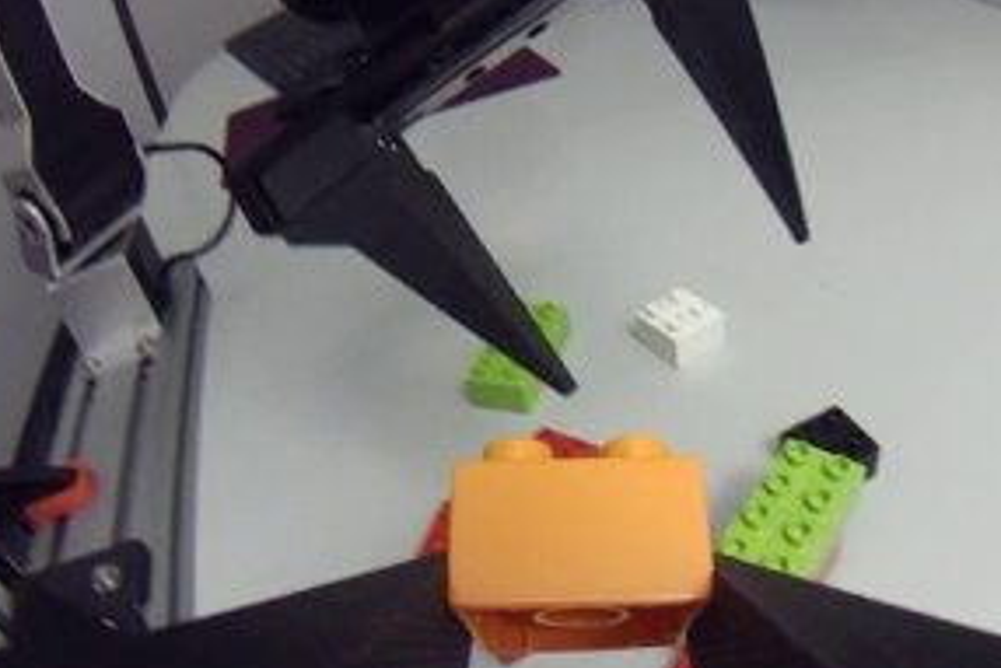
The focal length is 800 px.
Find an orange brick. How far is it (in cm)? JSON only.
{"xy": [579, 529], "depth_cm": 9.9}
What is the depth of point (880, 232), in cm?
46.3
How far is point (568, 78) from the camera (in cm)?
74.0
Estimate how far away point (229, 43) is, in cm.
117.5
